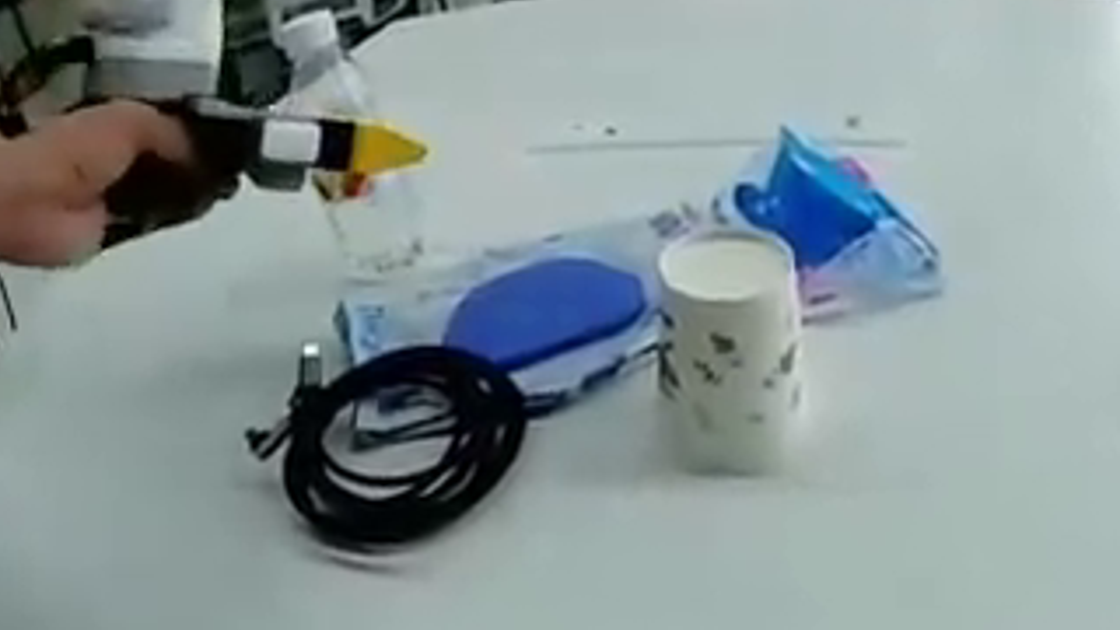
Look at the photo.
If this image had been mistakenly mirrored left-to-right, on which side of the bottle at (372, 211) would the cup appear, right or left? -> Left.
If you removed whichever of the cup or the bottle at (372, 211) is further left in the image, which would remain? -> The cup.
